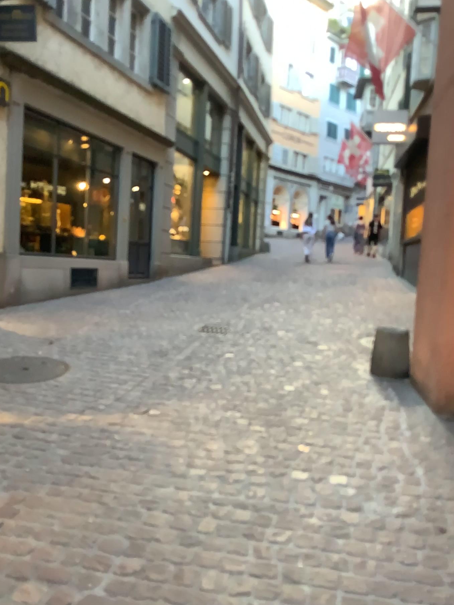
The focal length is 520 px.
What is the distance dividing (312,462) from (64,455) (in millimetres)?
1329

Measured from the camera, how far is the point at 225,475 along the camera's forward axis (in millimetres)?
2646

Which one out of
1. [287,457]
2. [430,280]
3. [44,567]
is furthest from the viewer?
[430,280]

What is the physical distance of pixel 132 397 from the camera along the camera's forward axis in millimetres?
3755

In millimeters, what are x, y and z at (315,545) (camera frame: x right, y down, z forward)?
(348, 956, 2082)

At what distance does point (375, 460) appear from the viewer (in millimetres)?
2818

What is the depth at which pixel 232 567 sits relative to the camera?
1.95 m

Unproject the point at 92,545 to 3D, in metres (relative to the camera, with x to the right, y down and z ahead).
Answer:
(-0.52, 0.95, 2.07)

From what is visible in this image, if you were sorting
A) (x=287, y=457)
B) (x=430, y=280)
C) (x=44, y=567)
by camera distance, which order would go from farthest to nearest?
(x=430, y=280)
(x=287, y=457)
(x=44, y=567)

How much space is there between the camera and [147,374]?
4.28 metres

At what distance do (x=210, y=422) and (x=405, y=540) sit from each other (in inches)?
58.0

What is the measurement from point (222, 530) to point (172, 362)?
253cm

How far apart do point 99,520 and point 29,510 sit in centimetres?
33

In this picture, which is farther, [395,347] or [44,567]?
[395,347]

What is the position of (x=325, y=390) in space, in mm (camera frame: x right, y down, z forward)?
(737, 657, 3939)

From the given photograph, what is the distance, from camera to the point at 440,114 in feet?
12.4

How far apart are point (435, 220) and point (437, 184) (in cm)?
26

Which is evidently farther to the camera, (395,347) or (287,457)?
(395,347)

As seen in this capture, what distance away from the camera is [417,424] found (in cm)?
331

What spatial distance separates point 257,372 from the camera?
437cm

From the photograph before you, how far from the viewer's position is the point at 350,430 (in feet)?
10.5

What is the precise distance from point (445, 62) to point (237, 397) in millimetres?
2848

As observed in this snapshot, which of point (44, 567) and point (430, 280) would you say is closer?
point (44, 567)
